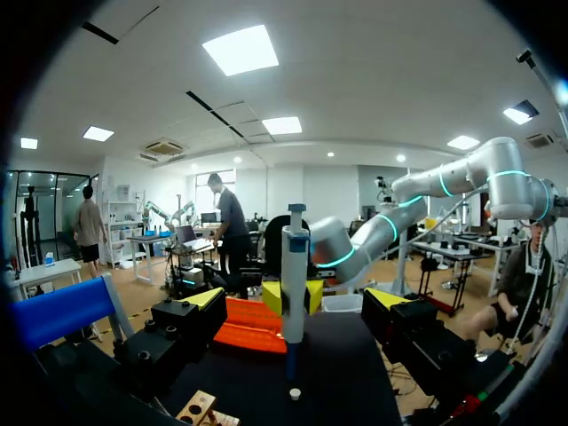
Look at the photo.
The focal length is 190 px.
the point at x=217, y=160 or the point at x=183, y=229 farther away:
The point at x=217, y=160.
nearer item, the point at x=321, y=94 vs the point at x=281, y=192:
The point at x=321, y=94.
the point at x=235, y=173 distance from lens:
5.5m.
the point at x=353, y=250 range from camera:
0.4m.
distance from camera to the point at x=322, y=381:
0.3m.
